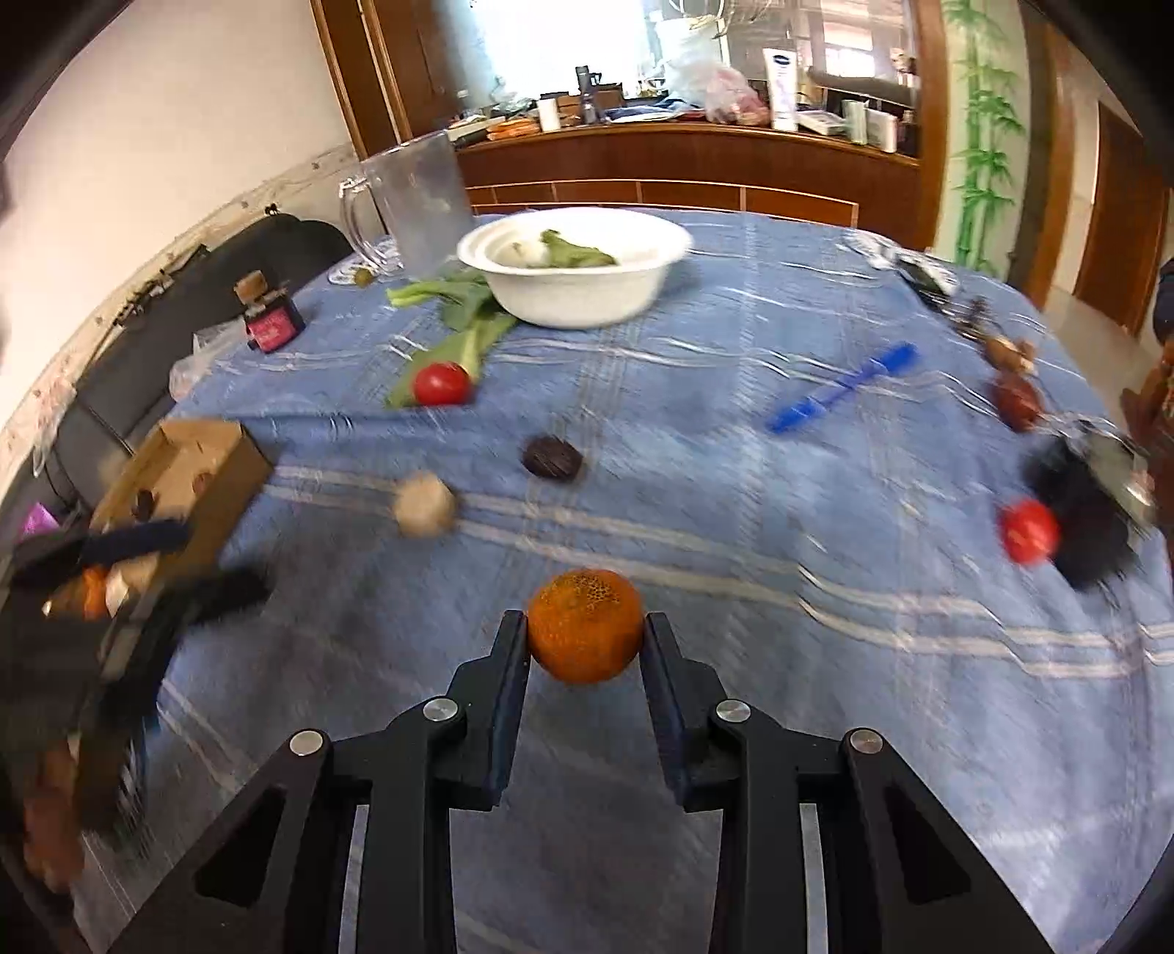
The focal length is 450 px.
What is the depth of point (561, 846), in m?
0.110
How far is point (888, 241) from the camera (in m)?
0.326
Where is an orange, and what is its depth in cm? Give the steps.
Pixel: (585, 617)
Opposite edges: (528, 626), (642, 626)
Span in the image = 642 - 528 = 114 px
Real span ≈ 2.9 cm
Distance = focal length × real span / span in the image = 450 × 2.9 / 114 = 11.4 cm
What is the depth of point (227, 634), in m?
0.174
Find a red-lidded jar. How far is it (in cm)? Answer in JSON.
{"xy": [271, 316], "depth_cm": 35.4}
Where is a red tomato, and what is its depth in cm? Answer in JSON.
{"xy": [442, 382], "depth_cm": 22.8}
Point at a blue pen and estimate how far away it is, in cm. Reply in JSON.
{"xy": [890, 362], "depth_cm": 21.1}
